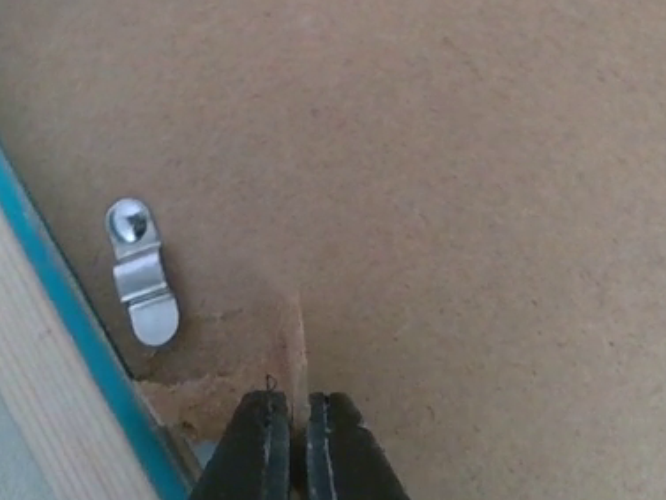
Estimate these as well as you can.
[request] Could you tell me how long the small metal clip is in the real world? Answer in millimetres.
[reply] 24 mm, roughly.
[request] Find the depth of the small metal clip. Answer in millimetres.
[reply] Roughly 108 mm.
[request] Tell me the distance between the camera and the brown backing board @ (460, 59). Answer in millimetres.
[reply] Somewhere near 113 mm.
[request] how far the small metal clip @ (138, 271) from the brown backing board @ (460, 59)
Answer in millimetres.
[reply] Somewhere around 62 mm.
